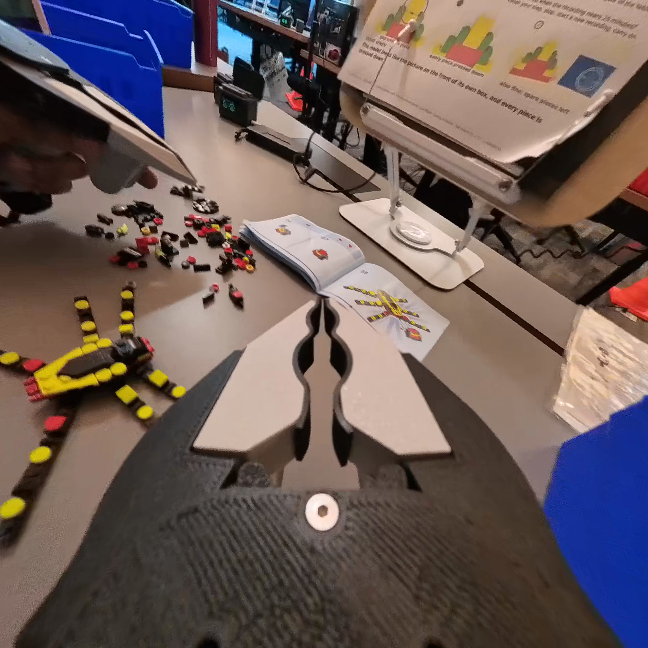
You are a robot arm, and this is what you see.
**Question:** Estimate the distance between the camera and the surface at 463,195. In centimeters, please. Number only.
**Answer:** 183.4

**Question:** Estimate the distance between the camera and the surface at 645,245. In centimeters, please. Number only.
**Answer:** 115.6

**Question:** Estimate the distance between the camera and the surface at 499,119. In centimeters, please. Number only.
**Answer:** 26.7

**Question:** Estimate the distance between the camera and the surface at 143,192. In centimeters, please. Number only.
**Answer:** 34.1

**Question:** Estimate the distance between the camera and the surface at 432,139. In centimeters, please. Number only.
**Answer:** 31.1

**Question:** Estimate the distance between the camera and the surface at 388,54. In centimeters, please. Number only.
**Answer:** 30.7

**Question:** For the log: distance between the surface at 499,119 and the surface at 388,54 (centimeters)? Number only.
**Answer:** 14.9

